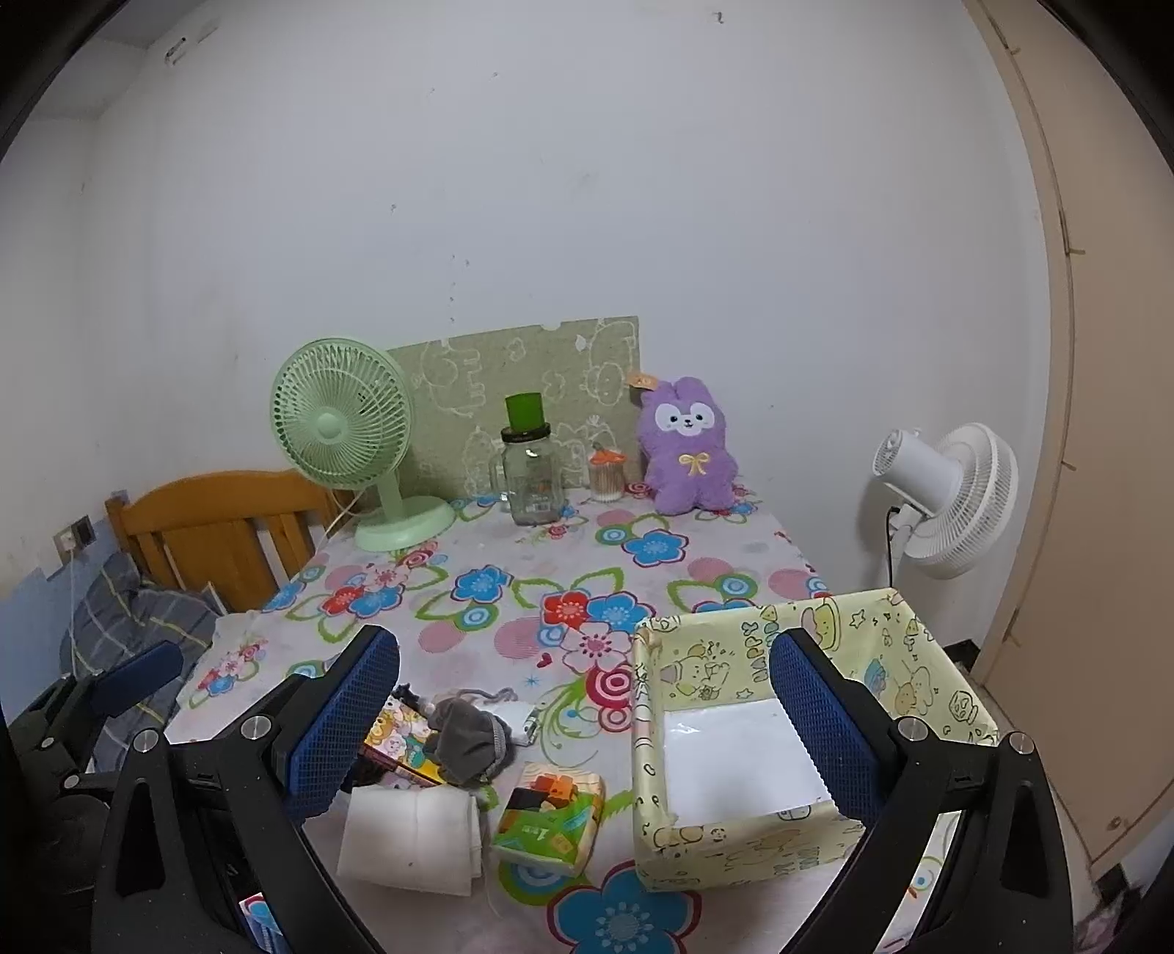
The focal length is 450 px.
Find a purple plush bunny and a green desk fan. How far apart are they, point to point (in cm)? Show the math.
Purple plush bunny: at (682, 425), depth ≈ 65.6 cm
Green desk fan: at (340, 402), depth ≈ 51.3 cm
Offset in the image plane ≈ 46.1 cm
Depth offset = 65.6 − 51.3 = 14.3 cm
Distance = √(offset in the image plane² + depth offset²) = √(46.1² + 14.3²) = 48.3 cm
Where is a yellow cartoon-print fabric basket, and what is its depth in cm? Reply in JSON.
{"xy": [874, 637], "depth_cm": 27.8}
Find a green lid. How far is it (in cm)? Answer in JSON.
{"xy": [523, 409], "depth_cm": 62.0}
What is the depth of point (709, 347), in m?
0.704
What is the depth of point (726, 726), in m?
0.293
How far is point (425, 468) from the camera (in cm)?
79.4
